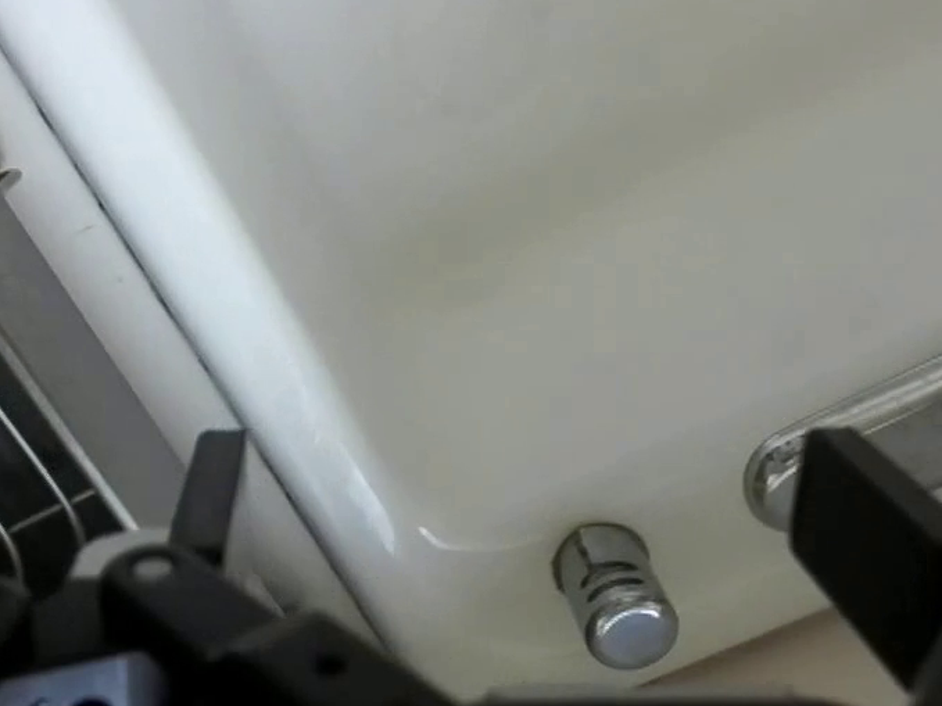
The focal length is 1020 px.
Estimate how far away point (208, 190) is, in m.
0.407
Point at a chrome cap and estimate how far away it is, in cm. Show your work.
Location: (618, 597)
Opposite edges: (581, 524), (647, 666)
Apparent size = √((647 − 581)² + (666 − 524)²) = 157 px
Actual size ≈ 6.6 cm
Distance = focal length × actual size ÷ apparent size = 1020 × 6.6 ÷ 157 = 42.9 cm
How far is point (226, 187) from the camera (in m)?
0.419
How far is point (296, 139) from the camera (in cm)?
55.9
